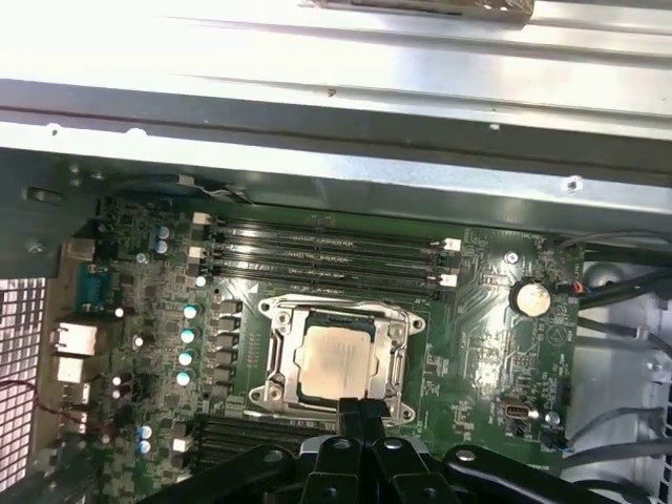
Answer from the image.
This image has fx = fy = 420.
Less than 60 cm from the camera: is that where the cpu at (337, 362) is? (yes/no) Answer: Yes.
Given 52 cm, is the round silver coin battery at (531, 299) nearer the camera than that? (yes/no) Answer: Yes.
Between the surface at (502, 129) and the surface at (15, 131), what's the distance, in cm? Answer: 13.2
Relative to the surface at (502, 129), how far back does the surface at (319, 229) sit, in cm? Answer: 15.3
How far off is the surface at (445, 464) from whoever took this picture, in cm? Answer: 10.8
Please give distance of the surface at (319, 229) from the cpu at (337, 362). (Unit: cm) Answer: 8.2
Which is farther out, the surface at (543, 318) or the surface at (15, 131)? Answer: surface at (543, 318)
